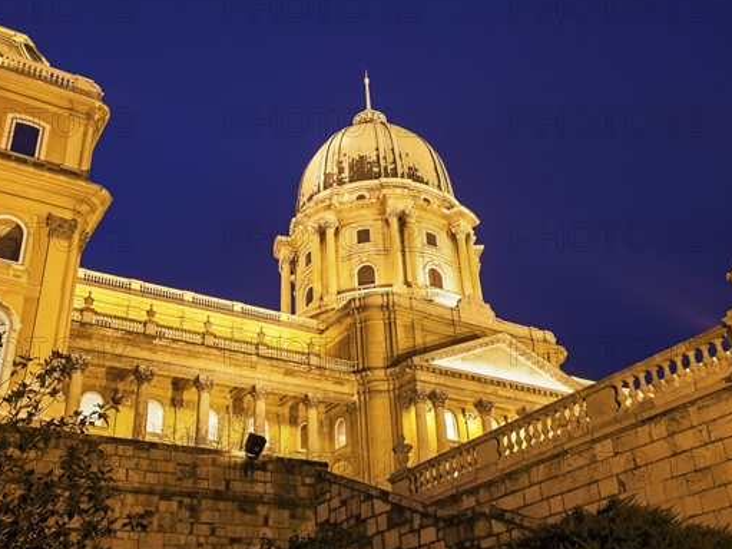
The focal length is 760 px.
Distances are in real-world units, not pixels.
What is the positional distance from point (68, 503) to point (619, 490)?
9.81m

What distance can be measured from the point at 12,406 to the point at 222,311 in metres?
36.4

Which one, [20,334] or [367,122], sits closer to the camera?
[20,334]

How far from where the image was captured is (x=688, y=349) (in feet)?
46.7

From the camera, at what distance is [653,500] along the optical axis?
13.8m

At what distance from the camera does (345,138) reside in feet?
225

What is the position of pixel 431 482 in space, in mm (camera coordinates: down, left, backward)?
(5324, -1688, -19526)

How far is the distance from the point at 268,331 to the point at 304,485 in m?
32.0

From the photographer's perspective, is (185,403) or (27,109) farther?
(185,403)

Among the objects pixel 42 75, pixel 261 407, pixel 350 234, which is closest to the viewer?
pixel 42 75

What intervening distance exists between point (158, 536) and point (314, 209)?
49.5 metres

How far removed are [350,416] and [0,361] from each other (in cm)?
2322

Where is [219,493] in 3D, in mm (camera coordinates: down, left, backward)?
(4575, 3051, -15889)

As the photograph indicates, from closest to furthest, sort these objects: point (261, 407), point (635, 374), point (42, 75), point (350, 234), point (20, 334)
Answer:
point (635, 374)
point (20, 334)
point (42, 75)
point (261, 407)
point (350, 234)

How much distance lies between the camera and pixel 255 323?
158ft

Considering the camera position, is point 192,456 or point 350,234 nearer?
point 192,456

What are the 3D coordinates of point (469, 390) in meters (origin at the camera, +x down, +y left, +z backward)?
(6.89, -6.12, -45.25)

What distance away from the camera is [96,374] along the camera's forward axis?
3948 cm

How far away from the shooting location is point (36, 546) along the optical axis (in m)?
9.42

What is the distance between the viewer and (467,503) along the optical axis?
17.6m

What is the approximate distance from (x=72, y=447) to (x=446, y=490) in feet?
34.7

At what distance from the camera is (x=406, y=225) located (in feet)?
199

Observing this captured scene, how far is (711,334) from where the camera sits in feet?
45.7
